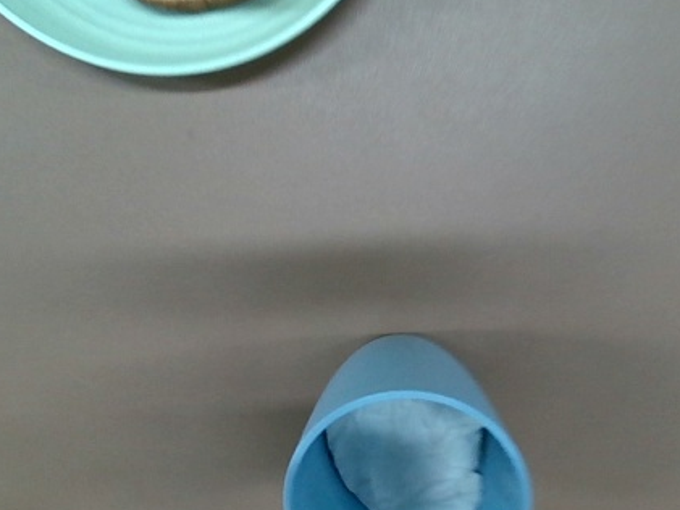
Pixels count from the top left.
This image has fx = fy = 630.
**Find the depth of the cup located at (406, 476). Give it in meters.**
It's about 0.239 meters away.

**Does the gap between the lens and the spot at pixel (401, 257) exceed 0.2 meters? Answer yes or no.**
Yes

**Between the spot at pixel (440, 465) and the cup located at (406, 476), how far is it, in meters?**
That's roughly 0.014 meters.

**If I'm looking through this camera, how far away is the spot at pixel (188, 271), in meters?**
Roughly 0.292 meters from the viewpoint.

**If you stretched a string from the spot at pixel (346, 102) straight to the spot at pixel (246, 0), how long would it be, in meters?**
Straight line: 0.056 meters.

